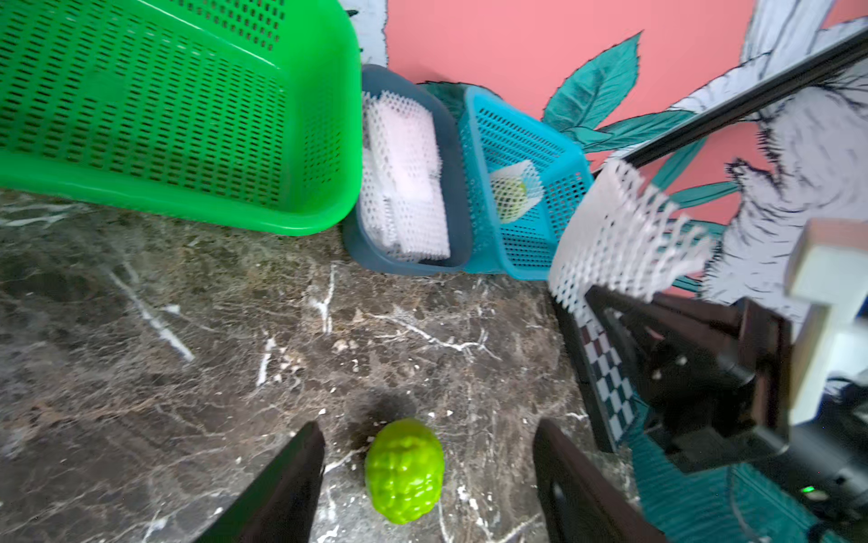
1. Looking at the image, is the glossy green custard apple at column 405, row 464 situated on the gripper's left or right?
left
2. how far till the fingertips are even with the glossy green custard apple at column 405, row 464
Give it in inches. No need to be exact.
approx. 4 inches
